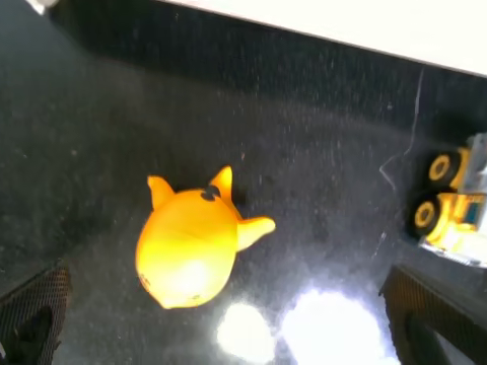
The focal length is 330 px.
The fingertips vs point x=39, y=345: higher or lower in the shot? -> higher
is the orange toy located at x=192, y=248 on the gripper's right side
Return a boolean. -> false
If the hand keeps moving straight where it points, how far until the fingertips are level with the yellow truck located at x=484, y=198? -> 143 mm
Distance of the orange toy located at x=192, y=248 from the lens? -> 180 mm
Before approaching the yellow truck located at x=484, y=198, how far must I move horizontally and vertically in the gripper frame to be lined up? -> right: 187 mm; down: 38 mm
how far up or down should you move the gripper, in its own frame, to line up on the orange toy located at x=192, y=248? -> down: 37 mm
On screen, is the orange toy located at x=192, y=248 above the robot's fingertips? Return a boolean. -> true
